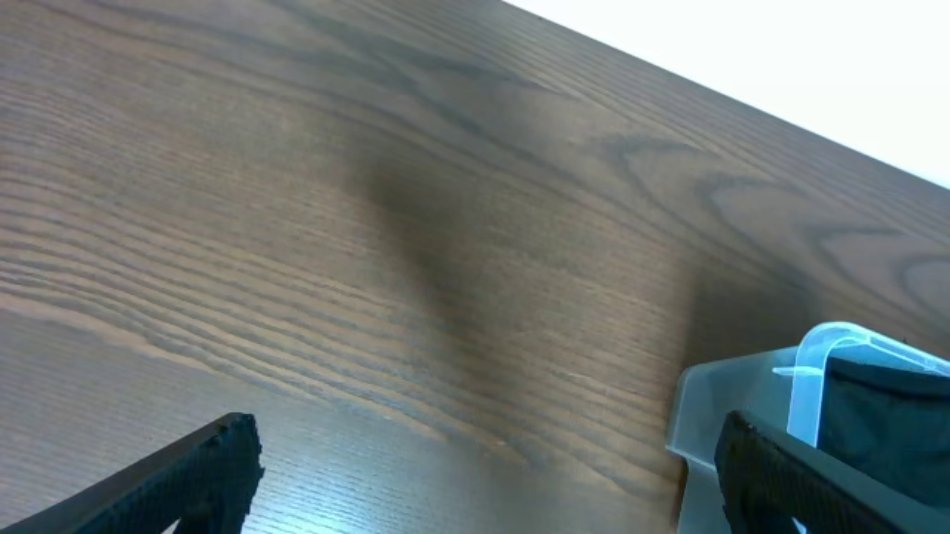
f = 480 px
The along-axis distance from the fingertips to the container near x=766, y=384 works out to 139 mm.
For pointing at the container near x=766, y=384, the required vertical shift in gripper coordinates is down.
